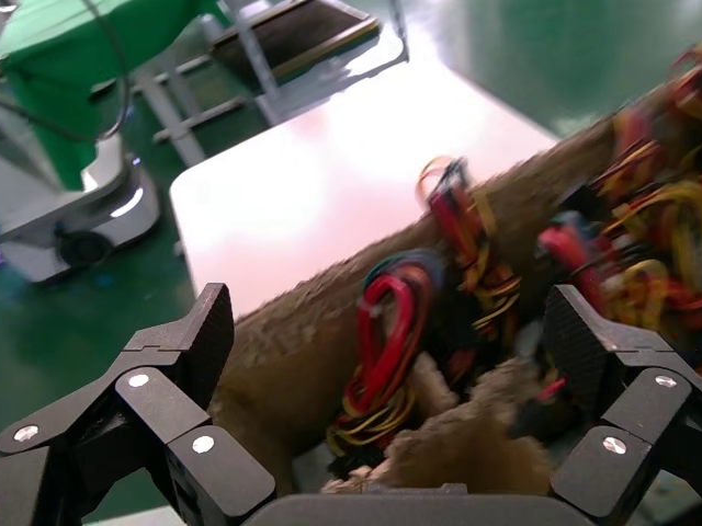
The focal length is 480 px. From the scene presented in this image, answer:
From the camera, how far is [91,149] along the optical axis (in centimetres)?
145.1

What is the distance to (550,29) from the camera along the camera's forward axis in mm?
2303

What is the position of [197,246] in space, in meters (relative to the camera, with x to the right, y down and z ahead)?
(-0.261, -0.029, 0.818)

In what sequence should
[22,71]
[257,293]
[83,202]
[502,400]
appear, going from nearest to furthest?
[502,400], [257,293], [22,71], [83,202]

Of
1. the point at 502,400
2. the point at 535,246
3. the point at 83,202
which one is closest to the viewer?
the point at 502,400

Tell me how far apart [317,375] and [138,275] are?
1.827 metres

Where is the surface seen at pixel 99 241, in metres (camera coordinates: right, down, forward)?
(-1.029, -0.087, 1.959)

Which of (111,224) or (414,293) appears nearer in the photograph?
(414,293)

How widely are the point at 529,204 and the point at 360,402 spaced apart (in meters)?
0.159

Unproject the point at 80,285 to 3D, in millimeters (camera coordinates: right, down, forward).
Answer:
(-1134, 95, 2007)

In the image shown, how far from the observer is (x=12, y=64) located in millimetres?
1225

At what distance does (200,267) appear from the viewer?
77.7 centimetres

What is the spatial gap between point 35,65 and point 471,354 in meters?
1.417

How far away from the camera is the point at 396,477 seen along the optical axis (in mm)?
224

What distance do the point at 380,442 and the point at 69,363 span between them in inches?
71.36

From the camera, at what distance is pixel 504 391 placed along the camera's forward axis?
224 mm

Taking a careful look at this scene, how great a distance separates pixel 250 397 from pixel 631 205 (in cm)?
23.7

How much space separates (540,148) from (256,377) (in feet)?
1.977

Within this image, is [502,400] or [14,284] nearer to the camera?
[502,400]

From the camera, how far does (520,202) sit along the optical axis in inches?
11.58

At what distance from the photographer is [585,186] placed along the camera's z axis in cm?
22.9

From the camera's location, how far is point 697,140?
30.7 cm
